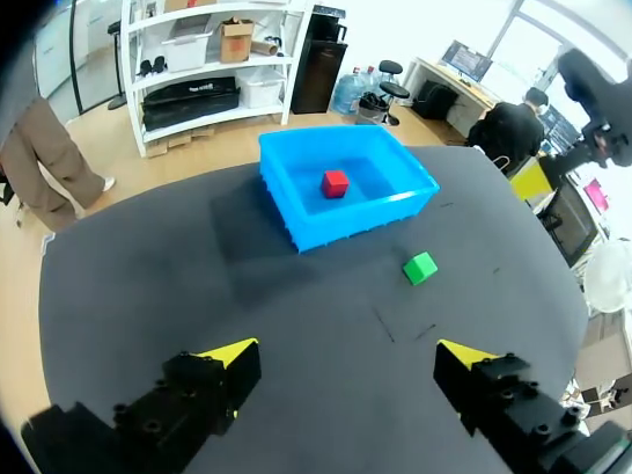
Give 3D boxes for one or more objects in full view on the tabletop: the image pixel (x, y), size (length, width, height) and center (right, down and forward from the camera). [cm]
1. green cube: [421, 267]; [3.2, 3.0, 3.0]; [13.7, 4.4, 30.3] cm

